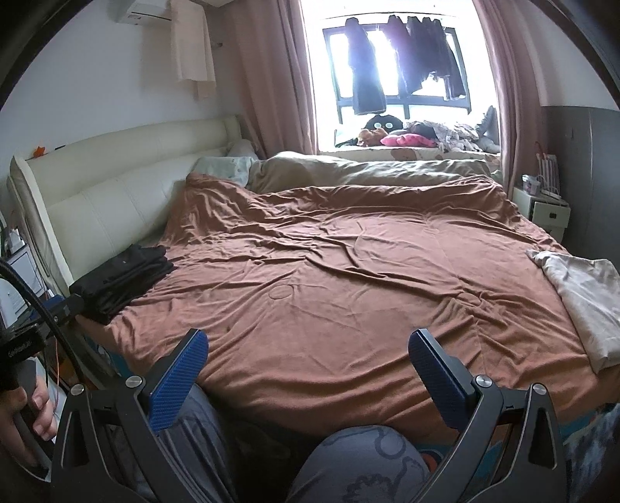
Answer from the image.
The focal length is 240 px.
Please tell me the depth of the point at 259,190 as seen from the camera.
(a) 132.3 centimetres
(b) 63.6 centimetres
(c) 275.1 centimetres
a
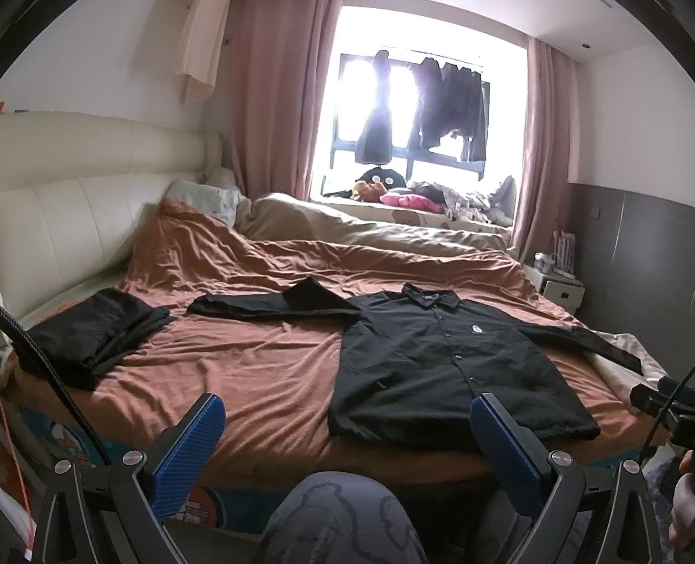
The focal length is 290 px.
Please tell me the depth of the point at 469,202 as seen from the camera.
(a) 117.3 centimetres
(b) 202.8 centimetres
b
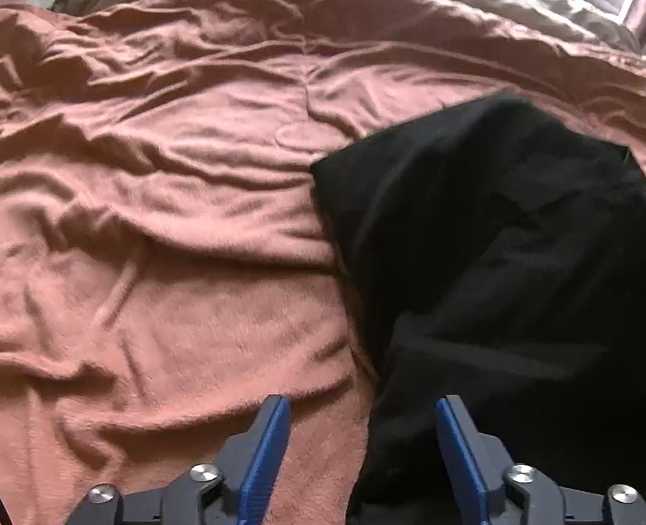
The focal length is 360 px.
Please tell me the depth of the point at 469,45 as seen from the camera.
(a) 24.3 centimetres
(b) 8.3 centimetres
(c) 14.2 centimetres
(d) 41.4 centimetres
d
